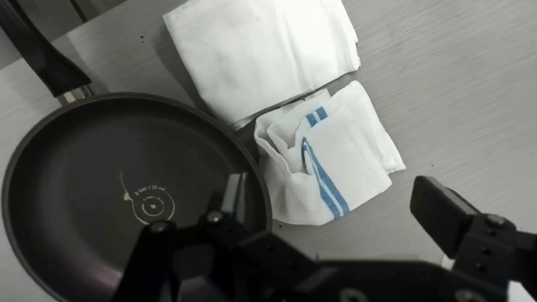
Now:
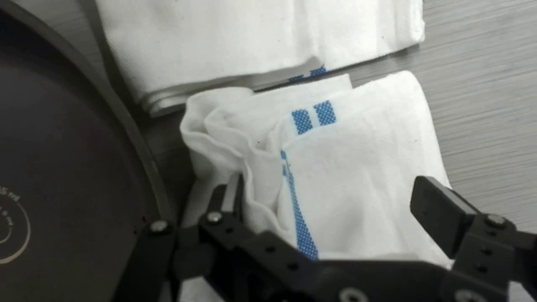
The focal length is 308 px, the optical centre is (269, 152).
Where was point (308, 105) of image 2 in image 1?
[312, 110]
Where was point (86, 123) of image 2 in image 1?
[194, 142]
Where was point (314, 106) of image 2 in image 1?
[315, 111]
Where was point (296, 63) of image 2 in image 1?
[302, 92]
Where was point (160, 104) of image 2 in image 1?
[240, 126]
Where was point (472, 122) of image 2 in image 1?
[392, 97]
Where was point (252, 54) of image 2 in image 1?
[280, 92]
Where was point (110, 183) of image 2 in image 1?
[213, 170]
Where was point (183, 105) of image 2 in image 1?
[250, 123]
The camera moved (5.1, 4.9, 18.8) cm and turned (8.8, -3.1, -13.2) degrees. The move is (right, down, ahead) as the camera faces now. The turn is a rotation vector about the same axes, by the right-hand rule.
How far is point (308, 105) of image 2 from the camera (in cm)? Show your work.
Same point in image 1: (312, 110)
Lens distortion: small
Corrected for the turn = (312, 110) rotated by (-8.8, 3.1, 13.2) degrees = (332, 170)
Disparity in y = 170 - 105 = 65 px
Pixels from centre = 170 - 152 = 18 px
Depth = (focal length × move down - pixels from centre × move ahead) / disparity = (308 × 4.9 - 18 × 18.8) / 65 = (1509.2 - 338.4) / 65 = 1170.8 / 65 = 18.0 cm
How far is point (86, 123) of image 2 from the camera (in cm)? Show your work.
Same point in image 1: (194, 142)
Lens distortion: small
Corrected for the turn = (194, 142) rotated by (-8.8, 3.1, 13.2) degrees = (210, 174)
Disparity in x = 210 - 86 = 124 px
Pixels from centre = 210 - 269 = -59 px
Depth = (focal length × move right - pixels from centre × move ahead) / disparity = (308 × 5.1 - (-59) × 18.8) / 124 = (1570.8 - (-1109.2)) / 124 = 2680 / 124 = 21.6 cm
